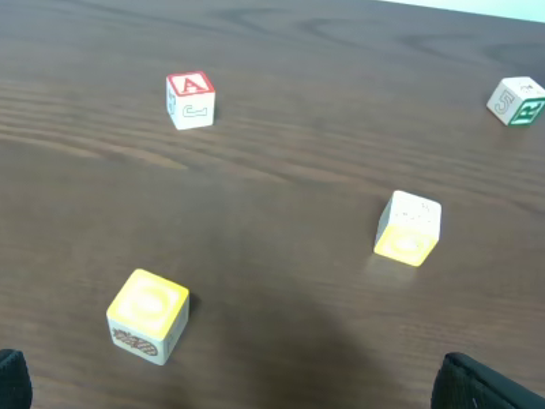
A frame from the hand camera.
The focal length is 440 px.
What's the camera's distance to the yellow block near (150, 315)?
The yellow block near (150, 315) sits about 0.20 m away.
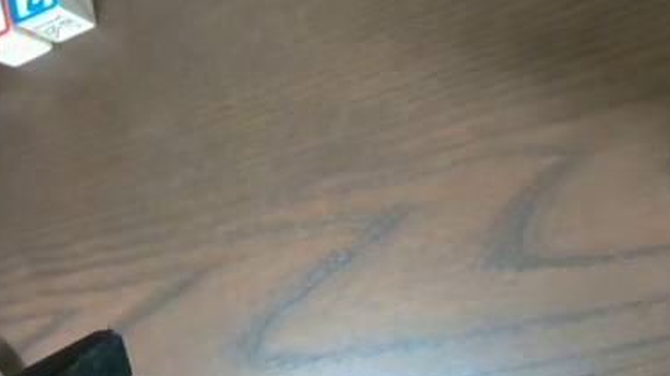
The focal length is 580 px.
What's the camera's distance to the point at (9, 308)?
The point at (9, 308) sits about 0.35 m away.
